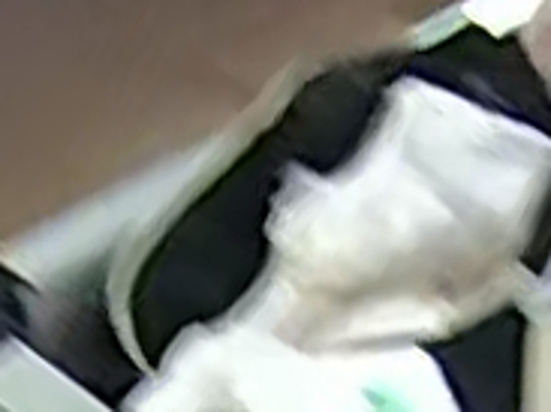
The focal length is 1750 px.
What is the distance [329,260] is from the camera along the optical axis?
0.761 m

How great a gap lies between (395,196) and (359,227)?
2.2 cm

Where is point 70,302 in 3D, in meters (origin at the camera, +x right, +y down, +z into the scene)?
(-0.088, 0.042, 0.759)

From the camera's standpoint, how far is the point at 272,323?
74.5 centimetres

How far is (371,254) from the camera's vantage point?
2.508 feet

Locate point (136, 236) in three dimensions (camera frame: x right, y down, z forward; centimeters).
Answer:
(-6.0, 1.3, 77.1)

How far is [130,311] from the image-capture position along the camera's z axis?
2.499 feet

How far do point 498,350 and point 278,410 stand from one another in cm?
8.9

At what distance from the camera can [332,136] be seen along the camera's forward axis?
0.831 metres

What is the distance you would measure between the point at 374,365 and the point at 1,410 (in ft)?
0.494

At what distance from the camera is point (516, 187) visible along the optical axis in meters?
0.794

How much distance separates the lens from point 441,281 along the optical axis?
76.9 cm

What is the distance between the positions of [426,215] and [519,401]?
15.1 cm

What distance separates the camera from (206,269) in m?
0.776

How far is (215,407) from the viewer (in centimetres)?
64.8

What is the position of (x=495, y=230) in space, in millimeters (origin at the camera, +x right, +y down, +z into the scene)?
(101, 11, 797)
